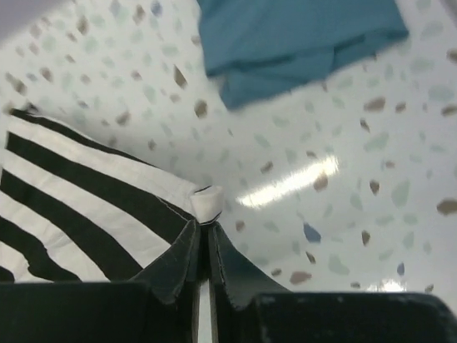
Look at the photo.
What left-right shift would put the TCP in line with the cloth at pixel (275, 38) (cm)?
Right by 7 centimeters.

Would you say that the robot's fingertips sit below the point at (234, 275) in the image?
No.

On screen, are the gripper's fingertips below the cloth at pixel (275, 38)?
Yes.

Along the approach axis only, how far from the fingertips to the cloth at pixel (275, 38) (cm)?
23 centimeters.

